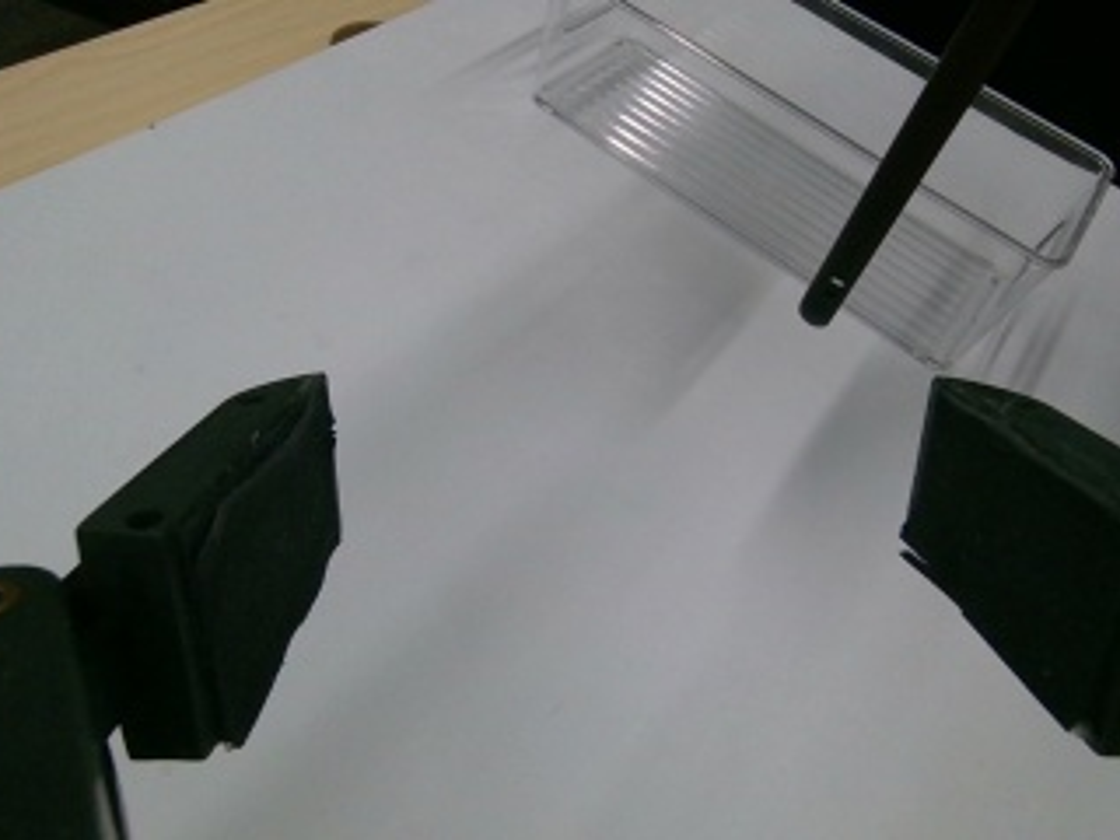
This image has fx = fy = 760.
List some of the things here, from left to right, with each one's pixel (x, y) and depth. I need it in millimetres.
- black stick: [985, 33]; 178 mm
- clear plastic tray: [1069, 148]; 351 mm

